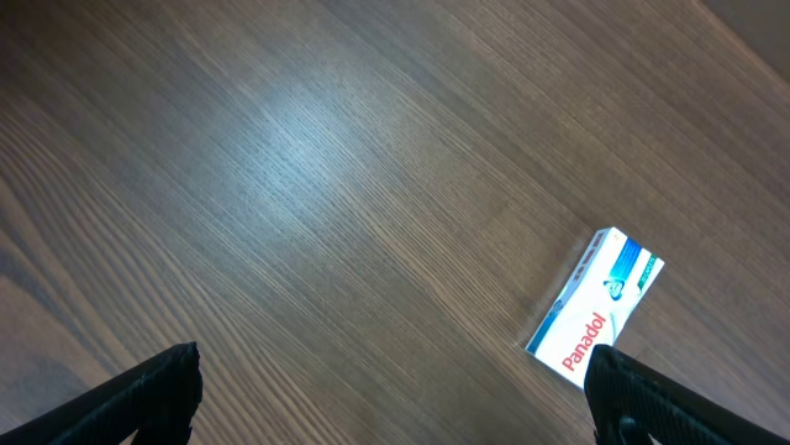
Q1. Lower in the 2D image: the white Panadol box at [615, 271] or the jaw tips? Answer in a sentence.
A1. The jaw tips are lower in the 2D image.

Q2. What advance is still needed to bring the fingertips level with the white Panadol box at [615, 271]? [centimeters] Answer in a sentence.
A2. Looking down the gripper's axis, the fingertips are behind the white Panadol box at [615, 271] by 19.1 centimeters.

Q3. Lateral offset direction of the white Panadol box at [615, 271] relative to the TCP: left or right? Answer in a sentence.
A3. To reach the white Panadol box at [615, 271], the hand has to go right.

